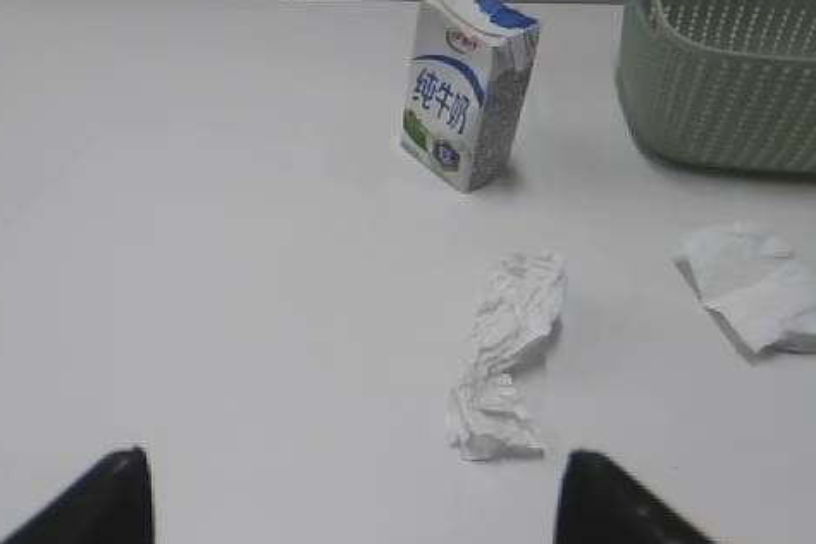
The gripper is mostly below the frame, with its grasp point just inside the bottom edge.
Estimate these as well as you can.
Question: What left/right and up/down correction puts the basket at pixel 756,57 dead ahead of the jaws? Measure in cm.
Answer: 22.6 right and 2.8 up

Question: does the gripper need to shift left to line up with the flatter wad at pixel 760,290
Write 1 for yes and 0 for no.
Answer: 0

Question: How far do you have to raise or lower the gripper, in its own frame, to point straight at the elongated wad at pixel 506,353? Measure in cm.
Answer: 10.5 down

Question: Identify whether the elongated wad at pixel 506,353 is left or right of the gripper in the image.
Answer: right

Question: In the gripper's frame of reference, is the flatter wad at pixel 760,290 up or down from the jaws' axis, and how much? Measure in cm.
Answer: 9.0 down

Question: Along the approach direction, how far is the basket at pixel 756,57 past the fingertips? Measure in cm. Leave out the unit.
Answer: 38.5

